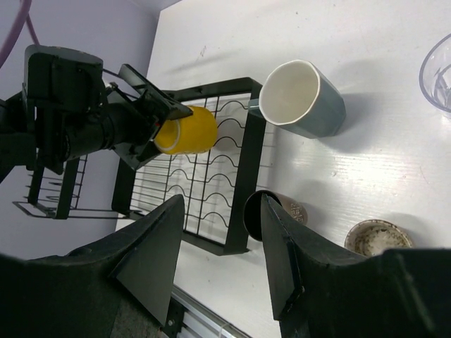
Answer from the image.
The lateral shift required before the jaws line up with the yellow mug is 0.061 meters left.
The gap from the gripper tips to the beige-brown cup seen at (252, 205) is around 0.243 meters.
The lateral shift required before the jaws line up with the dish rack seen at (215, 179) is 0.026 meters left.
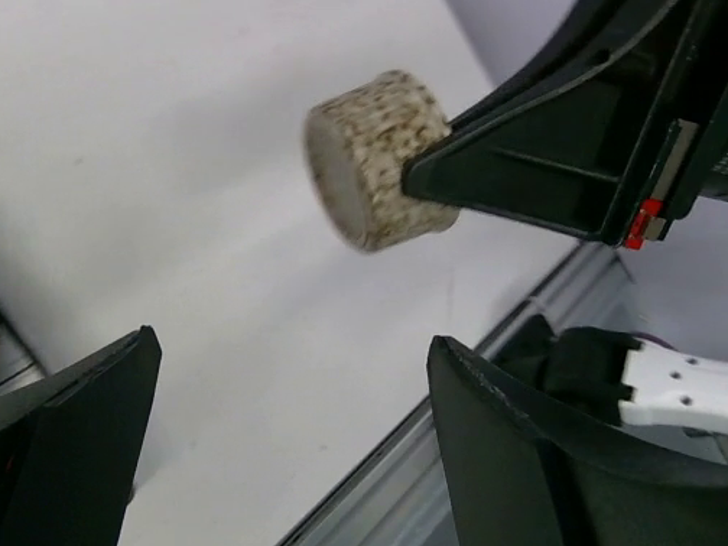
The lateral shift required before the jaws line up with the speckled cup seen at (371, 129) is 0.026 meters right.
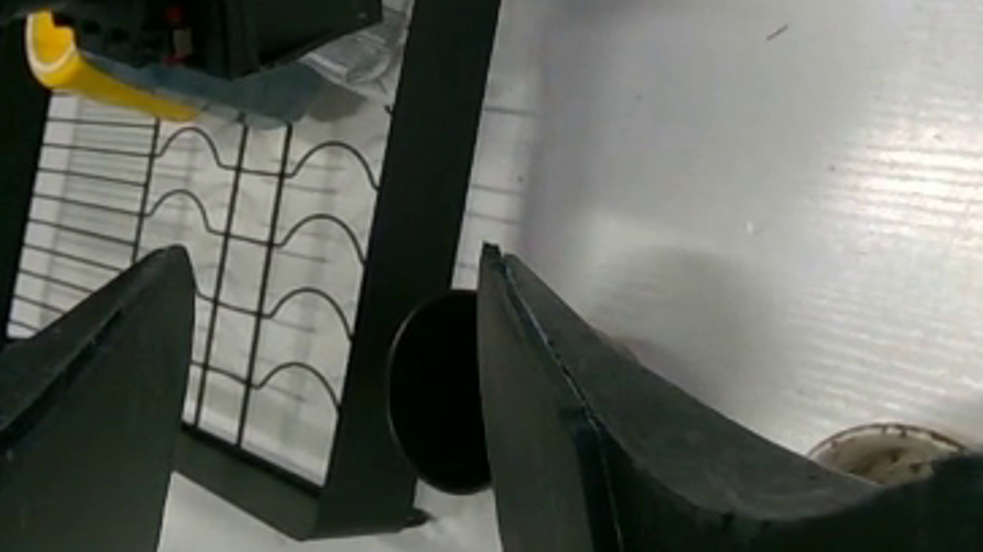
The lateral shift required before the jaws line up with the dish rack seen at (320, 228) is 0.020 meters left.
